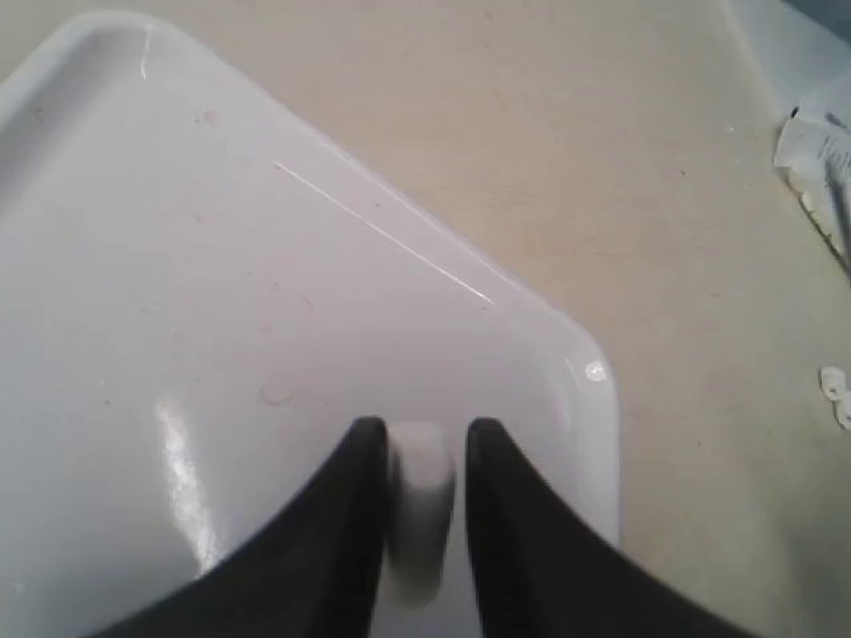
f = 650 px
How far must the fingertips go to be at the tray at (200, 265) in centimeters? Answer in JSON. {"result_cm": 11.0}
